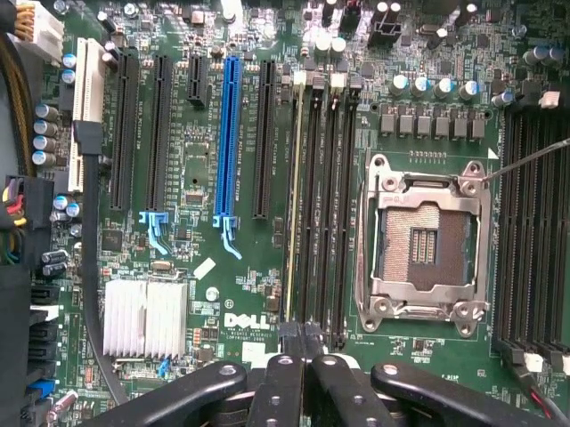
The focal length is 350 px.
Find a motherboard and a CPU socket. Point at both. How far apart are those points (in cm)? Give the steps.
Motherboard: pixel (301, 150), depth ≈ 20.4 cm
CPU socket: pixel (424, 222), depth ≈ 20.1 cm
Offset in the image plane ≈ 8.2 cm
Depth offset = 20.4 − 20.1 = 0.3 cm
Total distance = √(offset in the image plane² + depth offset²) = √(8.2² + 0.3²) = 8.2 cm
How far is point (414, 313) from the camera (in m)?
0.199
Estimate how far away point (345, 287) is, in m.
0.202
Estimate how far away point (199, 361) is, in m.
0.205
